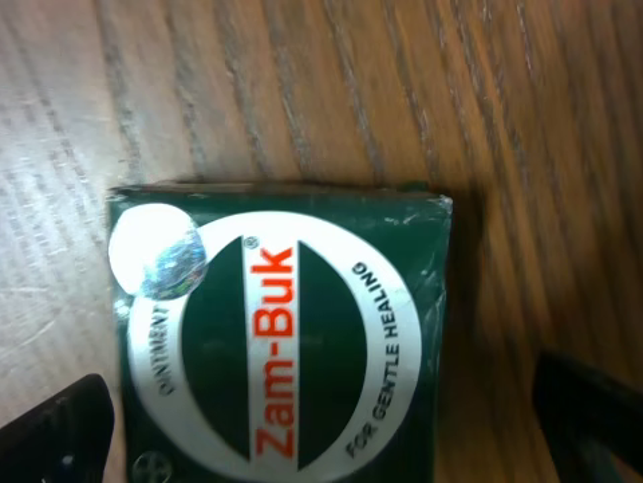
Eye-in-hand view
Looking at this photo, what's the depth of the spot at (256, 444)? Use a full sentence. Measured from the camera, the spot at (256, 444) is 8.5 cm away.
Looking at this photo, what's the depth of the spot at (405, 443)? Use a full sentence. Measured from the camera, the spot at (405, 443) is 8.6 cm away.
Looking at this photo, what's the depth of the spot at (169, 427)? Use a full sentence. Measured from the camera, the spot at (169, 427) is 8.4 cm away.
Looking at this photo, what's the depth of the spot at (523, 169)? Use a full sentence. Measured from the camera, the spot at (523, 169) is 9.9 cm away.
